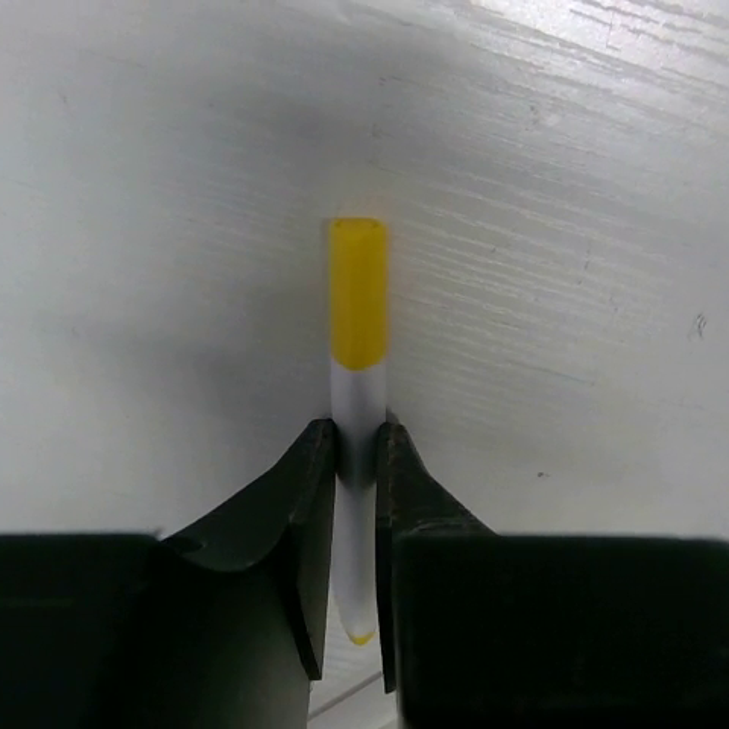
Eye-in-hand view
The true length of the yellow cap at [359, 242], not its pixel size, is 3.3 centimeters.
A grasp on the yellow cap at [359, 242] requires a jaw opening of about 1.2 centimeters.
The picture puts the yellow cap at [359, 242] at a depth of 12.2 centimeters.
